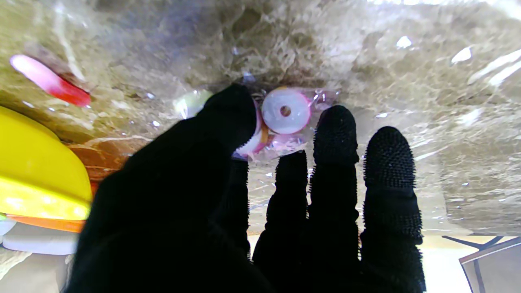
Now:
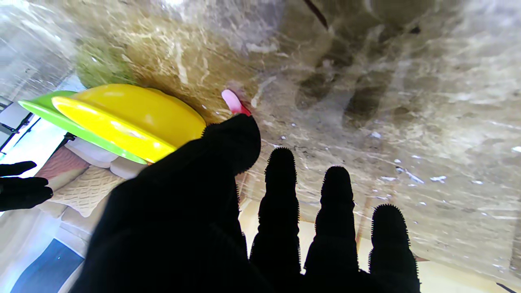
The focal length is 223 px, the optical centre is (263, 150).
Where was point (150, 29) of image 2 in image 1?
out of view
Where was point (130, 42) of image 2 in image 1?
out of view
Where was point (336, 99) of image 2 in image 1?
[165, 24]
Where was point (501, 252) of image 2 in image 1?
[434, 201]
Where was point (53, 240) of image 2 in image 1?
out of view
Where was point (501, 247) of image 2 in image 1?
[432, 194]
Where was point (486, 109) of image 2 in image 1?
out of view
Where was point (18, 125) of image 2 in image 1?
out of view
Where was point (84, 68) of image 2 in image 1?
out of view
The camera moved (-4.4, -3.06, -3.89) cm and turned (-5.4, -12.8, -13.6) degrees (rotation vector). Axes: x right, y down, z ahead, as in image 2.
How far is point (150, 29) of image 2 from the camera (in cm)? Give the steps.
Match in image 1: out of view, so can't triangulate
Estimated depth ≈ 12.3 cm
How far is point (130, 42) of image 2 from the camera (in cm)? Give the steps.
Match in image 1: out of view, so can't triangulate
Estimated depth ≈ 14.1 cm
